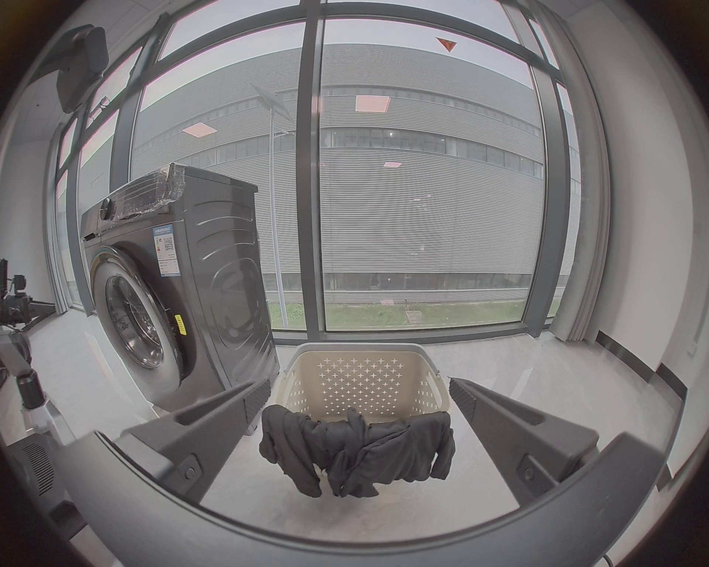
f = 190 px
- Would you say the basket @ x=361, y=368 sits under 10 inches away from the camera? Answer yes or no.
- no
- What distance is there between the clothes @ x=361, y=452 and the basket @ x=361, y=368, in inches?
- It's about 10.9 inches.
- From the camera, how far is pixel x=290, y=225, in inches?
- It's about 35.3 inches away.
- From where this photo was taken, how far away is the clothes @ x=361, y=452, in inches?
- Roughly 10.8 inches.
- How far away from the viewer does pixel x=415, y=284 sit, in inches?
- It's roughly 40.6 inches from the lens.
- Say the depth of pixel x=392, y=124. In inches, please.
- The depth is 29.6 inches.
